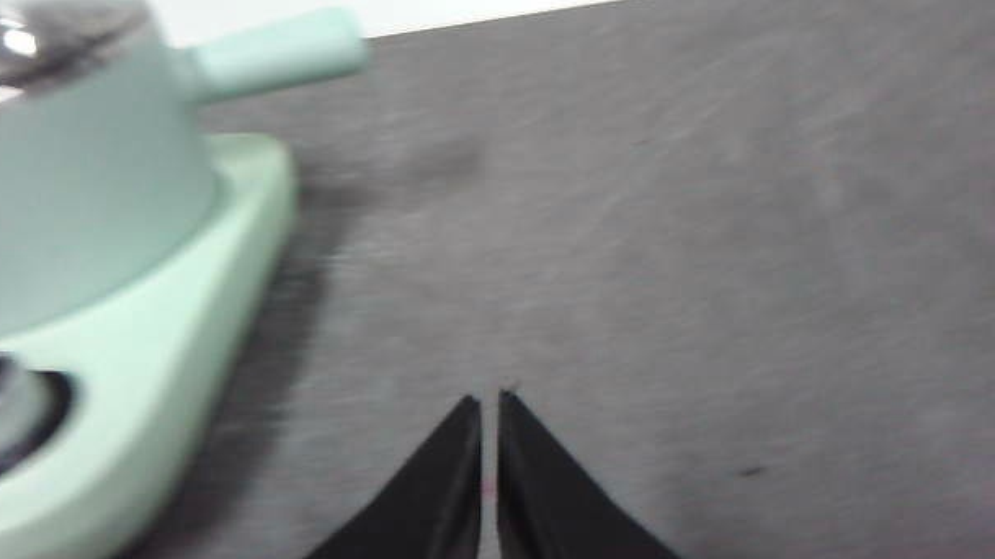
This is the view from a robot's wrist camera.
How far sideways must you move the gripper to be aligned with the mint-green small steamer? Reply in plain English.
The left/right gap between the gripper fingers and the mint-green small steamer measures 143 millimetres left.

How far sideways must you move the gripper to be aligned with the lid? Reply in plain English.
The left/right gap between the gripper fingers and the lid measures 152 millimetres left.

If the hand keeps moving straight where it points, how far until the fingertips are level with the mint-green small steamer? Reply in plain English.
The remaining forward travel before the fingers are even with the mint-green small steamer is 166 millimetres.

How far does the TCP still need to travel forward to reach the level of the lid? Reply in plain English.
Along where the gripper points, the separation between its tips and the lid is 158 millimetres.

